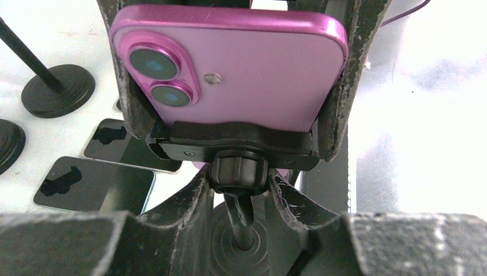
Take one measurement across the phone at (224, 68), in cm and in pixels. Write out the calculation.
Real span ≈ 6.8 cm
Edge pixels: (123, 63), (340, 74)
Span in the image = sqrt((340 - 123)^2 + (74 - 63)^2) = 217 px
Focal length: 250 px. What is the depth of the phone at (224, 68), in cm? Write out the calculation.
Depth = focal length * real span / span in the image = 250 * 6.8 / 217 = 7.8 cm
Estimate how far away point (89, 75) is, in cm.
43.4
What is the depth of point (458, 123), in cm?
37.1
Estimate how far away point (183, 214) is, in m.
0.076
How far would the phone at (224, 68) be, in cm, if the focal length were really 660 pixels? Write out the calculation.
Depth = focal length * real span / span in the image = 660 * 6.8 / 217 = 20.7 cm
